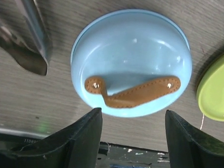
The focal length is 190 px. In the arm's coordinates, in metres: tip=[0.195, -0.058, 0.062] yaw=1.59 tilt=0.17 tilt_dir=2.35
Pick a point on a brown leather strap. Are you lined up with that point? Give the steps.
Brown leather strap: pixel (135, 92)
Spot straight below the gripper: (131, 101)
Gap right in the picture ~ 0.004 m
Gap up in the picture ~ 0.005 m
Picture right, in the arm's axes = (cos(yaw), sin(yaw)) = (cos(1.59), sin(1.59)) = (-0.019, 1.000)
Picture up, in the arm's axes = (-sin(yaw), cos(yaw)) = (-1.000, -0.019)
Move = gap right * picture right + gap up * picture up = 0.004 * (-0.019, 1.000) + 0.005 * (-1.000, -0.019) = (-0.005, 0.004) m
Target = tip + move = (0.195, -0.058) + (-0.005, 0.004) = (0.190, -0.054) m
Length of the move = sqrt((-0.005)**2 + 0.004**2) = 0.006 m
Lined up (within 0.02 m)? 0.006 < 0.02, so yes
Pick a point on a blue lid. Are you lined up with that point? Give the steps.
Blue lid: pixel (130, 60)
Spot straight below the gripper: (131, 101)
Gap right in the picture ~ 0.001 m
Gap up in the picture ~ 0.029 m
Picture right, in the arm's axes = (cos(yaw), sin(yaw)) = (cos(1.59), sin(1.59)) = (-0.019, 1.000)
Picture up, in the arm's axes = (-sin(yaw), cos(yaw)) = (-1.000, -0.019)
Move = gap right * picture right + gap up * picture up = 0.001 * (-0.019, 1.000) + 0.029 * (-1.000, -0.019) = (-0.029, 0.000) m
Target = tip + move = (0.195, -0.058) + (-0.029, 0.000) = (0.166, -0.058) m
Length of the move = sqrt((-0.029)**2 + 0.000**2) = 0.029 m
Lined up (within 0.02 m)? 0.029 >= 0.02, so no
